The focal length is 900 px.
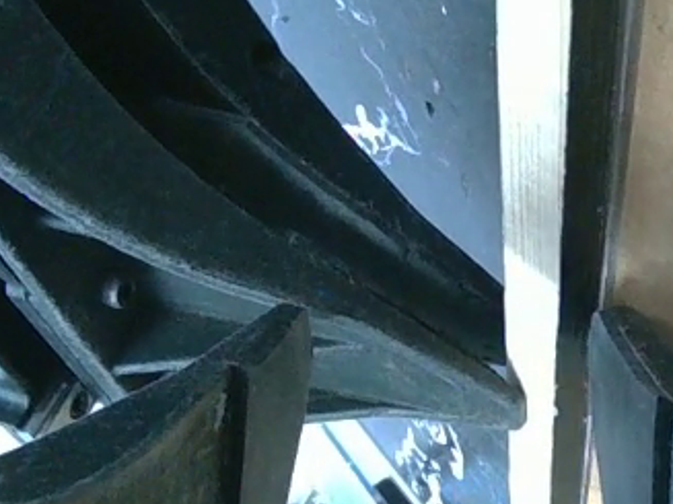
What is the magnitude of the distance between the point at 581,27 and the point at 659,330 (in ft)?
0.168

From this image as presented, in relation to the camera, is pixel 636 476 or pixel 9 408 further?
pixel 9 408

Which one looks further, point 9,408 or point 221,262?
point 9,408

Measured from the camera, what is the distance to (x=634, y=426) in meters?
0.099

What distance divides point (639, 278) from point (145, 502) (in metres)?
0.079

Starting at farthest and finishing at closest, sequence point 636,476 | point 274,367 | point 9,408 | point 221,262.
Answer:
point 9,408
point 221,262
point 274,367
point 636,476

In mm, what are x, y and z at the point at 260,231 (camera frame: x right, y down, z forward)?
(-12, -4, 157)

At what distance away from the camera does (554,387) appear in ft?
0.516

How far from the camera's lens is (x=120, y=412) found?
0.102 metres

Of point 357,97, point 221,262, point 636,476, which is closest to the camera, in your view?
point 636,476

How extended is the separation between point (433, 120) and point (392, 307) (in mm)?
55

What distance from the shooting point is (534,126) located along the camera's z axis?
119 millimetres

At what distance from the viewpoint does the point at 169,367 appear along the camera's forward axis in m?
0.178

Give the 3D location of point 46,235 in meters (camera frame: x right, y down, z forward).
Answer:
(-0.046, -0.003, 0.156)

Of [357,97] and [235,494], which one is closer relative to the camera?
[235,494]

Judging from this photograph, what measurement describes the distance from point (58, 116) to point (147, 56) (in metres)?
0.025

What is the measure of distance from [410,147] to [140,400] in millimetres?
129

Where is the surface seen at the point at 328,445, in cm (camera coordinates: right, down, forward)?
(-0.3, 12.2, 57.9)

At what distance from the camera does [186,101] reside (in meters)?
0.162

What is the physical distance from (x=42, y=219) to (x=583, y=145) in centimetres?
8.8

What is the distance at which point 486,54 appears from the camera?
164mm

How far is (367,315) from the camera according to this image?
16.1 cm

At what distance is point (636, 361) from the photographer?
108 millimetres
